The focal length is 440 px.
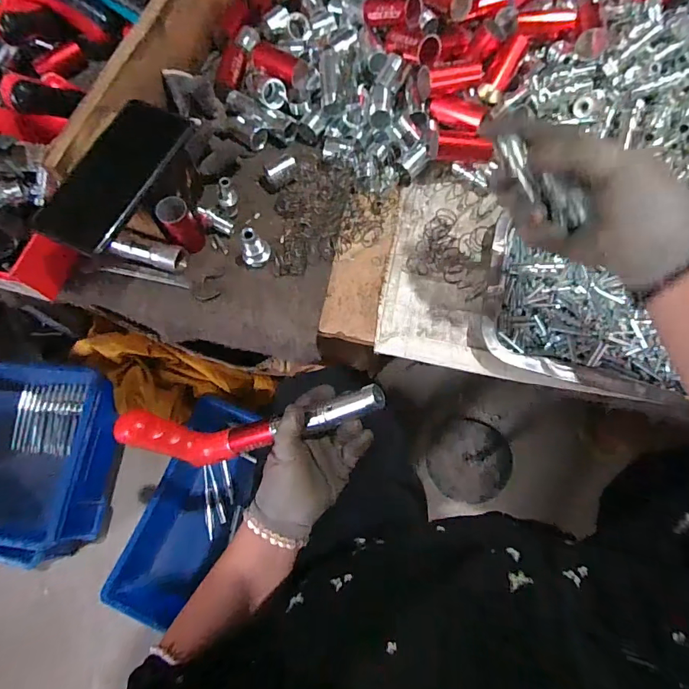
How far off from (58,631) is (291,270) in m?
0.92

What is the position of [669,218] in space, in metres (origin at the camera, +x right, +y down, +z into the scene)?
(0.207, -0.080, 0.281)

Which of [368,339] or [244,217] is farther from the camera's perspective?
[244,217]

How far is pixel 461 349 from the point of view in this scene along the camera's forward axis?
1.427 feet

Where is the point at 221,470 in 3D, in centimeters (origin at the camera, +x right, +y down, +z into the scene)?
(-26.5, 27.2, 95.5)

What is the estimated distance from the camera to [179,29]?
1.671ft

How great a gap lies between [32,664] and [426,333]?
3.366 feet

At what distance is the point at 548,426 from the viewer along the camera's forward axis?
3.267 feet

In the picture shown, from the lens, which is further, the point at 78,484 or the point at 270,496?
the point at 78,484

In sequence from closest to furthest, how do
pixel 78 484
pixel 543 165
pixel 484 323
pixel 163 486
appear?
pixel 543 165 < pixel 484 323 < pixel 78 484 < pixel 163 486

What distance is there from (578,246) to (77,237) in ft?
1.48

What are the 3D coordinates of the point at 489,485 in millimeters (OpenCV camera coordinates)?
(306, 297, 930)

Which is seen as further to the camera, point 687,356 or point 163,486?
point 163,486

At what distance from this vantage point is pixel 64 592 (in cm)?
89.2

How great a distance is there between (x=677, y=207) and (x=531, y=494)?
2.875ft

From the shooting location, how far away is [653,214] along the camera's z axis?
11.20 inches

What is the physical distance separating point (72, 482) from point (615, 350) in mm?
797

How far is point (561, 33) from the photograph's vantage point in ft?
1.63

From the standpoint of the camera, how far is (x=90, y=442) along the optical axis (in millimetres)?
758

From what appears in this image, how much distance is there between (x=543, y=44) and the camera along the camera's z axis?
50.9cm

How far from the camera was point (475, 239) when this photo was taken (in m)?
0.48

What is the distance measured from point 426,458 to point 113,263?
2.416 feet

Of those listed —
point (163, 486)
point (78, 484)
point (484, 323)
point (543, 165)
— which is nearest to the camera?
point (543, 165)
